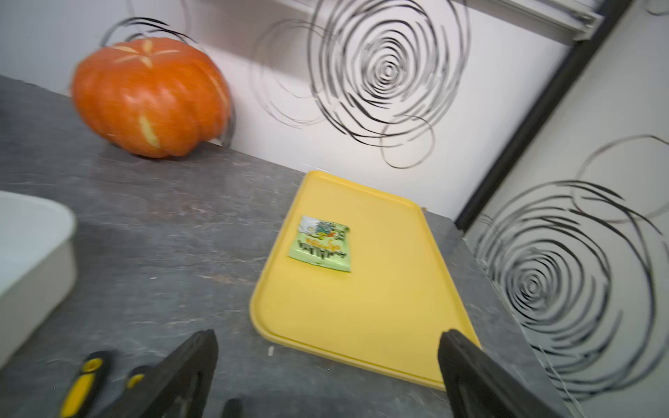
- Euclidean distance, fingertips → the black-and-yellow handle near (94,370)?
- 18.7 cm
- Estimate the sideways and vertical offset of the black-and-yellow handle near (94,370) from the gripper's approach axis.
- left 16.5 cm; down 8.1 cm
